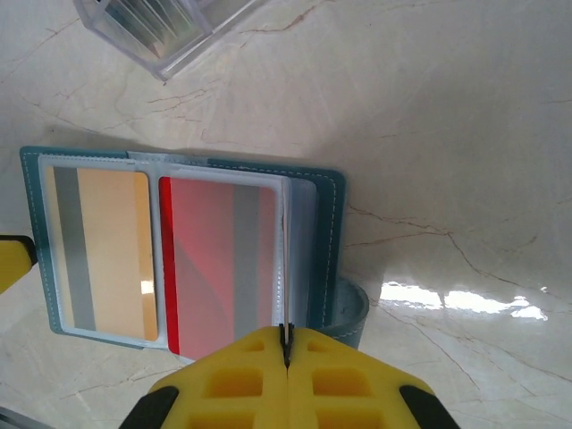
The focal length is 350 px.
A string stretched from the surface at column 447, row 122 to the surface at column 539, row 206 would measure 37 millimeters.
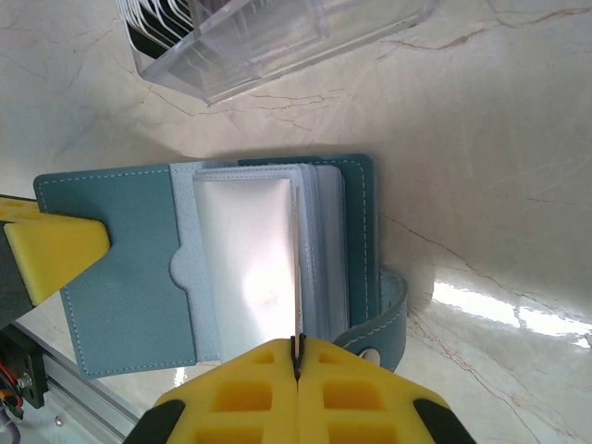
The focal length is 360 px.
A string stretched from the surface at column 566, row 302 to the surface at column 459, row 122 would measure 62 millimeters.
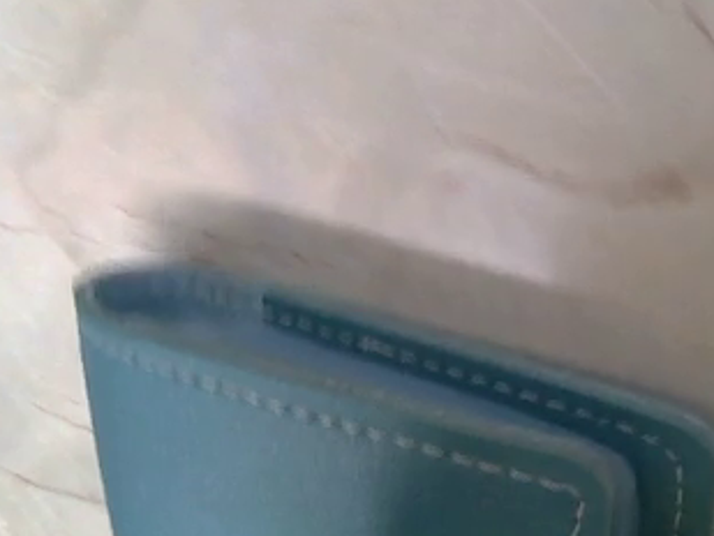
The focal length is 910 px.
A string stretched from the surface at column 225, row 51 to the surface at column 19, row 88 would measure 40 millimeters.
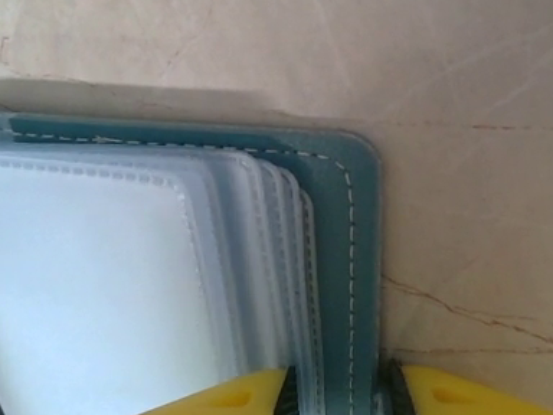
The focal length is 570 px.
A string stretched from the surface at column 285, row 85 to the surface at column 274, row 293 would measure 29 millimeters.
